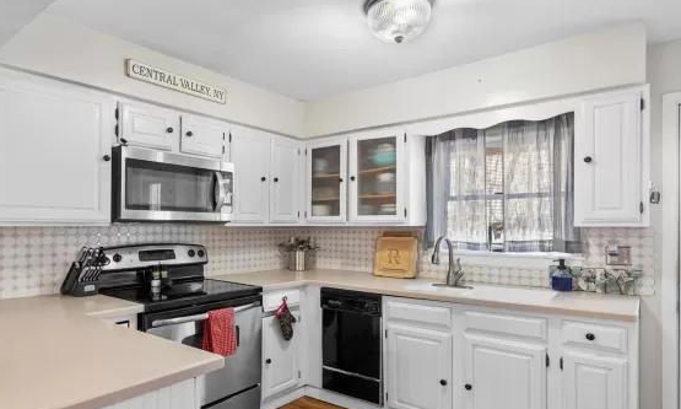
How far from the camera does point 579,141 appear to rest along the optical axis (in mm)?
2660

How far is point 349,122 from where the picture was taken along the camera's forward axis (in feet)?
11.7

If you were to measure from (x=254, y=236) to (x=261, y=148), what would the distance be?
82cm

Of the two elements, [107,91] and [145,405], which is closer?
[145,405]

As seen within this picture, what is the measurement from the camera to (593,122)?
261 cm

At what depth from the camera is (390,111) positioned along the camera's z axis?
336 cm

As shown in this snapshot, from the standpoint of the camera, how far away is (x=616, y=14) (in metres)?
2.38

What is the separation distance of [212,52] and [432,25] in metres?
1.33

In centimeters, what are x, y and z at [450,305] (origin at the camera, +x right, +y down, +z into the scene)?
(66, 61, 263)

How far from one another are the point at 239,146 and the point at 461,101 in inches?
63.3

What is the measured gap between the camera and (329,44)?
265 centimetres

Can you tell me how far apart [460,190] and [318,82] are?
1.35 meters

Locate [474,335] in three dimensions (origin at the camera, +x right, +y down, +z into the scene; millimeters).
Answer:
(771, 770, 2554)

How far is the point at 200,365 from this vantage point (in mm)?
1220

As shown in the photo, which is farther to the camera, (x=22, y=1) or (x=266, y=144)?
(x=266, y=144)

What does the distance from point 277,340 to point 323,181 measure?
1414 mm

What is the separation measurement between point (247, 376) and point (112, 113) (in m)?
1.79

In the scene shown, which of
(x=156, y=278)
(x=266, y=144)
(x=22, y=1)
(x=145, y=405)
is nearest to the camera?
(x=145, y=405)

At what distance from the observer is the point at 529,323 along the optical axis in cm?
240

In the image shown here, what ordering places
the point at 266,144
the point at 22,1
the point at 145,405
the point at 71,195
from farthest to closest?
the point at 266,144, the point at 71,195, the point at 22,1, the point at 145,405

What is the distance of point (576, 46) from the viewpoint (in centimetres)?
264

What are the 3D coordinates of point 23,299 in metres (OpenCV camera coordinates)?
(-1.71, 0.51, 2.18)

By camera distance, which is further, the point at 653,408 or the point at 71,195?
the point at 653,408
